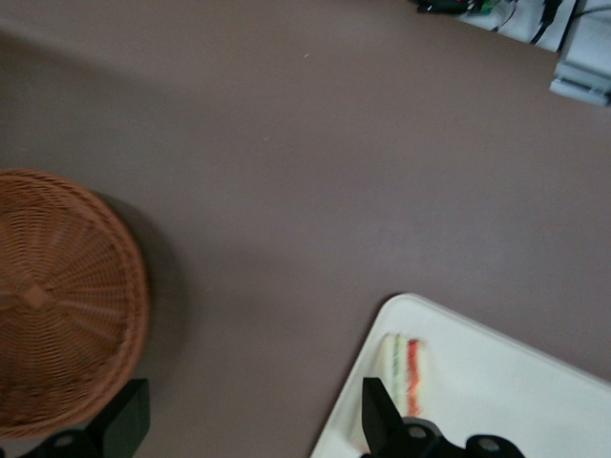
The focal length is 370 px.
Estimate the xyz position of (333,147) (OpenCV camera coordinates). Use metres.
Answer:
(0.031, -0.106, 0.453)

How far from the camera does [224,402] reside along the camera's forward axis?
0.449 meters

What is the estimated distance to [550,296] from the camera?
0.451 m

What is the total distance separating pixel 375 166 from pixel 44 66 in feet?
1.398

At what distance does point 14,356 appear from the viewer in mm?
430

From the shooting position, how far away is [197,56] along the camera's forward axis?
45.5cm

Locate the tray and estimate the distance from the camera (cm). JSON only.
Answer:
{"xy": [516, 383], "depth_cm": 44.9}

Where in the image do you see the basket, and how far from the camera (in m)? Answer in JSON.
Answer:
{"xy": [57, 297], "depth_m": 0.431}

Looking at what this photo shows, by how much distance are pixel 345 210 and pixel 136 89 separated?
0.297 meters

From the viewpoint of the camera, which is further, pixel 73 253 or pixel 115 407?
pixel 73 253

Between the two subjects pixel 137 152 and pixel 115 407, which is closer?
pixel 115 407

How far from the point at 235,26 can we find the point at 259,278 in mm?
312

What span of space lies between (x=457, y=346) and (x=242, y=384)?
0.267m

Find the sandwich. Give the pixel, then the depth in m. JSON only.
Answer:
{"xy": [401, 363], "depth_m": 0.445}

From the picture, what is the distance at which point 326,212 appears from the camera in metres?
0.452

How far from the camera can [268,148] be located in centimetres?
45.3

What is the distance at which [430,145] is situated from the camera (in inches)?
17.85

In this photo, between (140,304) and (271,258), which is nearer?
(140,304)

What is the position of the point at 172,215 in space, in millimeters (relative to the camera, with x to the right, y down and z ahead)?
(-166, -23, 451)

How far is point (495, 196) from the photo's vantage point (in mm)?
453
